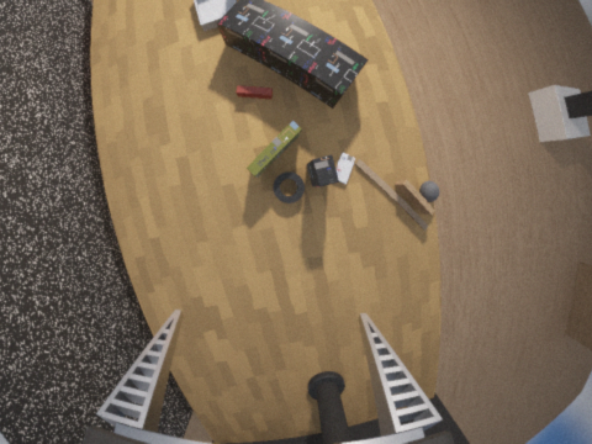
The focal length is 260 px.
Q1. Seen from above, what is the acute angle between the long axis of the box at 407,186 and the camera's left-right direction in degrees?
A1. approx. 41°

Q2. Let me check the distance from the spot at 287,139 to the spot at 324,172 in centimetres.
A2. approx. 8.4 centimetres

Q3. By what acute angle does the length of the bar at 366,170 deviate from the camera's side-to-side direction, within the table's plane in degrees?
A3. approx. 39°

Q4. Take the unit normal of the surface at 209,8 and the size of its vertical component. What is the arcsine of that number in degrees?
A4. approx. 90°

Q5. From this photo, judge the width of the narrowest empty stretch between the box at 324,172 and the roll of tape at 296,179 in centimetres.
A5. approx. 1.5 centimetres

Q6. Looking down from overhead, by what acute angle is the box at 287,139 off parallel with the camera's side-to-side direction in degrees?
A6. approx. 45°

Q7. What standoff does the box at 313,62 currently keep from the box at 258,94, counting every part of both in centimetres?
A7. approx. 3.9 centimetres

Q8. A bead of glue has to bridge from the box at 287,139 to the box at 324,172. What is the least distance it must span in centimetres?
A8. approx. 4.6 centimetres

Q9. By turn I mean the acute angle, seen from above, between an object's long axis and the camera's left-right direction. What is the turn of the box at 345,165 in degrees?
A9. approx. 69°

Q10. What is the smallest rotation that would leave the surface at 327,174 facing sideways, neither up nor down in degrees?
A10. approx. 90°

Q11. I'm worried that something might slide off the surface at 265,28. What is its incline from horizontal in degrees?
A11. approx. 0°

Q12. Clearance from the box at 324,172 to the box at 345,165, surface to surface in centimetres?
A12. approx. 1.0 centimetres

